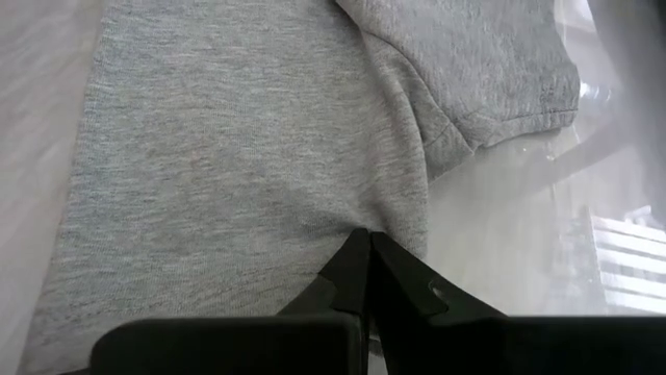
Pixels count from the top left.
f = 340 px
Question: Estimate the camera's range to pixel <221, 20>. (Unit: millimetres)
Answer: 122 mm

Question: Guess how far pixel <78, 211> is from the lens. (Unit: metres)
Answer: 0.093 m

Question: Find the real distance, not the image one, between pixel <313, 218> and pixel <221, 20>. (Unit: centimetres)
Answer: 8.1 cm

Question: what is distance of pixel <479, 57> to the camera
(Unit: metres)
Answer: 0.134 m

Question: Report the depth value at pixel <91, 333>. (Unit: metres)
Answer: 0.087 m

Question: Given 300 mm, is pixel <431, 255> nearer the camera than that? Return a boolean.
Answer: True

